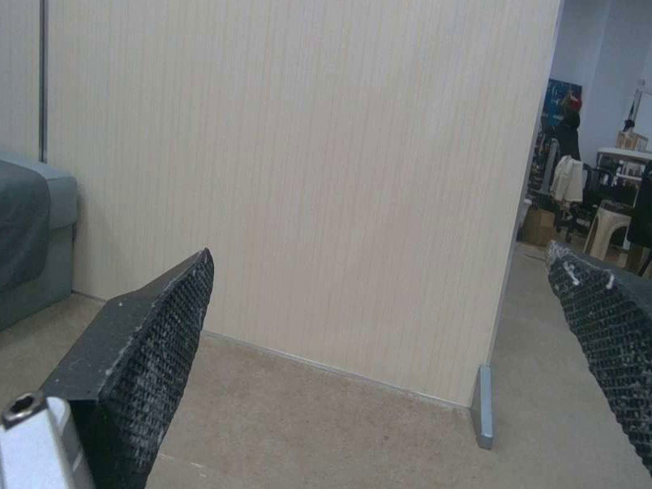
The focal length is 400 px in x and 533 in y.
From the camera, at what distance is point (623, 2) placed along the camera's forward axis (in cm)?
467.0

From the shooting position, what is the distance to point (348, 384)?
3.449 ft

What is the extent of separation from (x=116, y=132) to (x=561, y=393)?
59.09 inches

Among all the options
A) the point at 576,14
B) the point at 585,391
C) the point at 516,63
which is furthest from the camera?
the point at 576,14

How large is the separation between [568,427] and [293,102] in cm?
103.3

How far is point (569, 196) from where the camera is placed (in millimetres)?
3582

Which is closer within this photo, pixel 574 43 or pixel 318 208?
pixel 318 208

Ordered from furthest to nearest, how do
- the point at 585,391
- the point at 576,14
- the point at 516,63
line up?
the point at 576,14 → the point at 585,391 → the point at 516,63

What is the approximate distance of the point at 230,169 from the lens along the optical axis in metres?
1.041

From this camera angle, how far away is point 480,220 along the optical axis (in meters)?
0.953

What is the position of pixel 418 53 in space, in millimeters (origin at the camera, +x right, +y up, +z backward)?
(216, 332, -909)

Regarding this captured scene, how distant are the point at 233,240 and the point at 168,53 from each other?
0.388 meters

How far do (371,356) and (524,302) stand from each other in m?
1.426

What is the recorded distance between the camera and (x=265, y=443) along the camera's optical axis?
2.664ft

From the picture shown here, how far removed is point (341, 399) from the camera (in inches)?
38.98

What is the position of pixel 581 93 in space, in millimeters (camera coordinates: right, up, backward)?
(3333, 1476, -4974)

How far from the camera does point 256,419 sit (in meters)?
0.867

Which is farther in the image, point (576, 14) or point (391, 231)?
point (576, 14)

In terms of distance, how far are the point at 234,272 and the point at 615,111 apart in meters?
5.614

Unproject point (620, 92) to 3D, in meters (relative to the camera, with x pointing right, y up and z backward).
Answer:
(3.738, 1.453, -4.810)

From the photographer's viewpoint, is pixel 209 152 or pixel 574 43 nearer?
pixel 209 152

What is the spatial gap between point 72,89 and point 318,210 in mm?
699

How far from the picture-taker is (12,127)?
1129mm
